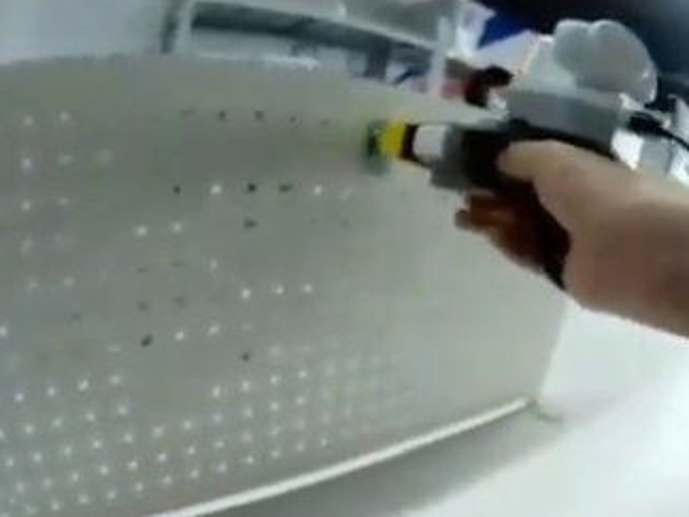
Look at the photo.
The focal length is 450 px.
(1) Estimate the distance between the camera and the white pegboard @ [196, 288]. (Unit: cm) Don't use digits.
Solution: thirty-one centimetres
